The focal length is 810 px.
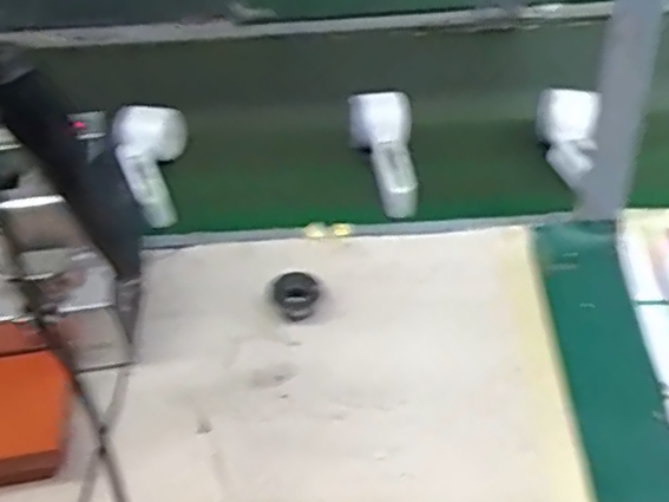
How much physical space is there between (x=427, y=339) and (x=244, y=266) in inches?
7.95

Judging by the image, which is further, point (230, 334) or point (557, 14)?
point (557, 14)

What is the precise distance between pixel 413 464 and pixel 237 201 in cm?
45.9

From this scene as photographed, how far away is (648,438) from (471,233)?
0.271 meters

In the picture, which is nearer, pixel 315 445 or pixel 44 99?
pixel 44 99

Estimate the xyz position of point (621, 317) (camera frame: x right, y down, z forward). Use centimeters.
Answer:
(25.1, 5.8, 70.2)

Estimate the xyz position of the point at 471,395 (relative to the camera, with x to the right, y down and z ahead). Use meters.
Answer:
(0.111, 0.117, 0.655)

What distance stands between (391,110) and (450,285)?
0.819ft

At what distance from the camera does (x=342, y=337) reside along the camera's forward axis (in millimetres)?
730

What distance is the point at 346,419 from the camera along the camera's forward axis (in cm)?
65.7

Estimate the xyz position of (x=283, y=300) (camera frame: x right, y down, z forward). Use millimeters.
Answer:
(-47, 46, 746)

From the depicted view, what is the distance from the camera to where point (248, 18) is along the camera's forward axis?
118.5 centimetres

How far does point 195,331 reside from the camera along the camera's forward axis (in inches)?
29.07

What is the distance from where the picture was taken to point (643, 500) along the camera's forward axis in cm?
57.1

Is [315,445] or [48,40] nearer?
[315,445]

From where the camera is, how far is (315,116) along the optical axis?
1.011 m

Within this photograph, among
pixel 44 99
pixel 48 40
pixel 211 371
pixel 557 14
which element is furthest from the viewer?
pixel 48 40

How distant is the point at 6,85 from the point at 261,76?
789 millimetres

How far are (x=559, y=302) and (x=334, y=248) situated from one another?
22.2 cm

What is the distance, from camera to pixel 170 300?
2.572ft

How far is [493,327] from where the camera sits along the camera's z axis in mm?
704

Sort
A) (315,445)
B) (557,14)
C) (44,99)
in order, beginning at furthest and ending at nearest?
1. (557,14)
2. (315,445)
3. (44,99)

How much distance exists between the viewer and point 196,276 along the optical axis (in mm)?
802
